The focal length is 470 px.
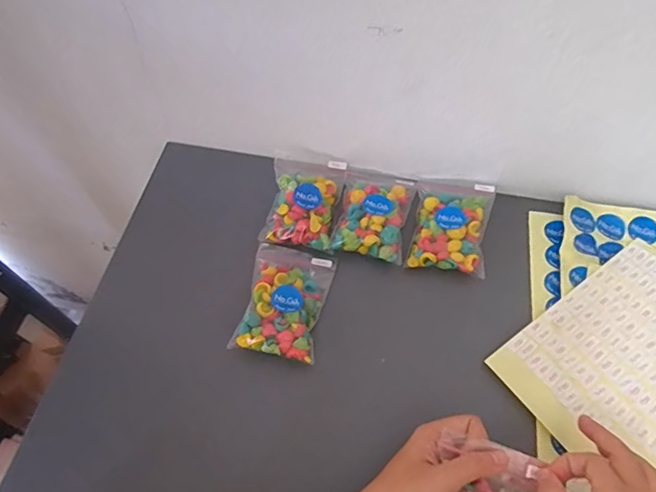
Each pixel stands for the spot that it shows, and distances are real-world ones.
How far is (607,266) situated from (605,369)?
103 millimetres

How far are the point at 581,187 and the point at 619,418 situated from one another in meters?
0.22

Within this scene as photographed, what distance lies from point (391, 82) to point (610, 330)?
0.959 ft

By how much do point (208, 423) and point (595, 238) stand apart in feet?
1.35

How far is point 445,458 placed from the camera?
0.34 metres

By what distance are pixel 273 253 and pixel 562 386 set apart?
280 millimetres

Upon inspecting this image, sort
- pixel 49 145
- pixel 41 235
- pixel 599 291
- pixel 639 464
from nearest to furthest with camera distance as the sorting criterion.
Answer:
pixel 639 464 < pixel 599 291 < pixel 49 145 < pixel 41 235

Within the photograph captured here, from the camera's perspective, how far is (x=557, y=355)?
41.6 centimetres

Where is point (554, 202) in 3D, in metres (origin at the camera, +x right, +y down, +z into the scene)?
(0.233, -0.045, 0.498)

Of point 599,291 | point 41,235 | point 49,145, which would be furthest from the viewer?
point 41,235

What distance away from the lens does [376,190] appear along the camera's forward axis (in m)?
0.49

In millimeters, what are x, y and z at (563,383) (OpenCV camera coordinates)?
(196, 115, 404)

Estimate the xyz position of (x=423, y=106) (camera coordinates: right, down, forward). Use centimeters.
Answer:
(8.7, -12.8, 43.8)

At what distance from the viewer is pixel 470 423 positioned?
35.1 centimetres

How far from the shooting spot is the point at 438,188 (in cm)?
51.5

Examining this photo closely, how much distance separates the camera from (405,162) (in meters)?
0.50

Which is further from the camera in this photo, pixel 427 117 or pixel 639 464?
pixel 427 117

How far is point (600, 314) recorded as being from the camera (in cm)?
43.5

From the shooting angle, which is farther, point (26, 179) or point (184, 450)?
point (26, 179)

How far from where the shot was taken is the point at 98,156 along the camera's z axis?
880mm

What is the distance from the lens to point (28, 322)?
1126mm

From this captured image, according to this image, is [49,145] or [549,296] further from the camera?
[49,145]

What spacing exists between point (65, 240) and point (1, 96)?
1.502 feet
